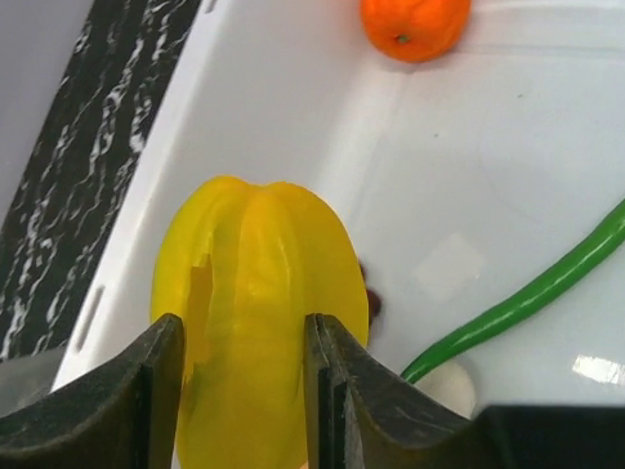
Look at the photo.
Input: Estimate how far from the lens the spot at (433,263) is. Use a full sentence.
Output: The range from the camera to the spot at (433,263) is 36.7 centimetres.
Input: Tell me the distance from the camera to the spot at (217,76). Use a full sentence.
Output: The z-distance from the camera to the spot at (217,76) is 32.6 centimetres.
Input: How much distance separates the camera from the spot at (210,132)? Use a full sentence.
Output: Measured from the camera, the spot at (210,132) is 33.0 centimetres away.
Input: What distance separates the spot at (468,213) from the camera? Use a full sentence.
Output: The range from the camera to the spot at (468,213) is 36.6 centimetres.
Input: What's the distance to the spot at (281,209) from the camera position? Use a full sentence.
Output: The camera sees the spot at (281,209) at a depth of 14.2 centimetres.
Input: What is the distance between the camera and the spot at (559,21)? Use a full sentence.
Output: The distance from the camera to the spot at (559,21) comes out to 37.3 centimetres.
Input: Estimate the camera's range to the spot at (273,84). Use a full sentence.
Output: Along the camera's viewing axis, the spot at (273,84) is 36.2 centimetres out.
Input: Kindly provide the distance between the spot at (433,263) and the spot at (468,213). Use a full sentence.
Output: Taking depth into account, the spot at (433,263) and the spot at (468,213) are 3.9 centimetres apart.
